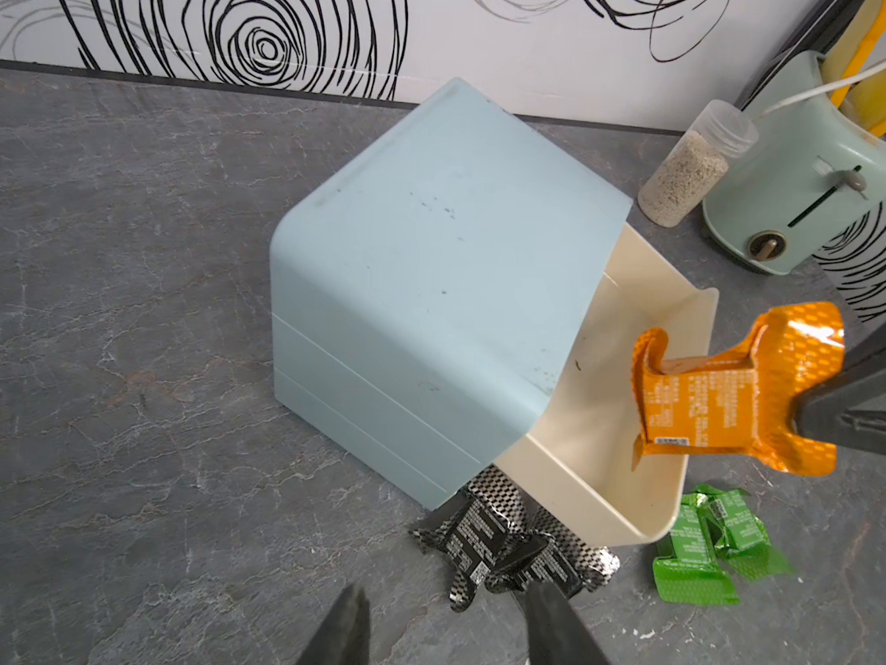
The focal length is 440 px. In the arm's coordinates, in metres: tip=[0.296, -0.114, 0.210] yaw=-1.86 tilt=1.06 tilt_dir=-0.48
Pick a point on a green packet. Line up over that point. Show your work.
Green packet: at (692, 581)
Where the gripper would land: (337, 629)
Error right in the picture ≈ 0.258 m
Error up in the picture ≈ 0.031 m
Picture right, in the arm's axes = (cos(yaw), sin(yaw)) = (cos(-1.86), sin(-1.86)) = (-0.285, -0.958)
Picture up, in the arm's axes = (-sin(yaw), cos(yaw)) = (0.958, -0.285)
Move = error right × picture right + error up × picture up = 0.258 × (-0.285, -0.958) + 0.031 × (0.958, -0.285) = (-0.044, -0.256) m
New position = tip + move = (0.296, -0.114) + (-0.044, -0.256) = (0.252, -0.370) m
Length of the move = √((-0.044)² + (-0.256)²) = 0.260 m
Already lined up (within 0.02 m)? 0.260 ≥ 0.02, so no
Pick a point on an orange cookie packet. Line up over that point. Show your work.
Orange cookie packet: at (714, 405)
Where the gripper would land: (337, 629)
Error right in the picture ≈ 0.124 m
Error up in the picture ≈ 0.073 m
Picture right, in the arm's axes = (cos(yaw), sin(yaw)) = (cos(-1.86), sin(-1.86)) = (-0.285, -0.958)
Picture up, in the arm's axes = (-sin(yaw), cos(yaw)) = (0.958, -0.285)
Move = error right × picture right + error up × picture up = 0.124 × (-0.285, -0.958) + 0.073 × (0.958, -0.285) = (0.035, -0.140) m
New position = tip + move = (0.296, -0.114) + (0.035, -0.140) = (0.331, -0.254) m
Length of the move = √(0.035² + (-0.140)²) = 0.144 m
Already lined up (within 0.02 m)? 0.144 ≥ 0.02, so no
